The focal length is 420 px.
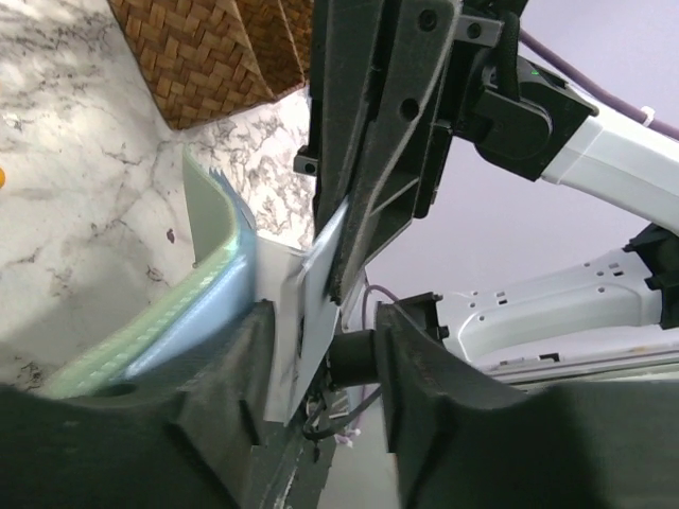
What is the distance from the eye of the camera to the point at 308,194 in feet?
1.877

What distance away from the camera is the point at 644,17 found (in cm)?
57.4

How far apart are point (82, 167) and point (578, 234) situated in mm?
709

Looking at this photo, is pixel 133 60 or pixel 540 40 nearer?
pixel 133 60

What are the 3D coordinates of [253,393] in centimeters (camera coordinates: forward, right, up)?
(12.0, -2.6, -3.9)

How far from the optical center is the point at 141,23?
0.256 meters

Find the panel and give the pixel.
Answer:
(212, 287)

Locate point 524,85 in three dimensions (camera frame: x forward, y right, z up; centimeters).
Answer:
(24.4, 10.7, 10.3)

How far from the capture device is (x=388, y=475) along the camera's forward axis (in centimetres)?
68.1

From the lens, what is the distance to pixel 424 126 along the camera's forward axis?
0.180 metres

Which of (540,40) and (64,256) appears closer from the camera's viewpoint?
(64,256)

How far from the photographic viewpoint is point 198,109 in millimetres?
282

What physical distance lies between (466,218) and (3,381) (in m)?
0.666

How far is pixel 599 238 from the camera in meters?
0.679

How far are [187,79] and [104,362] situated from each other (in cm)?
24.1

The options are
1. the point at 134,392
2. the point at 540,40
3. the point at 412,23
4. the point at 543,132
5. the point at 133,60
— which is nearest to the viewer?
the point at 134,392

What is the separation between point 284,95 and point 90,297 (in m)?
0.195

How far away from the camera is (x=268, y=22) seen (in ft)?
1.126
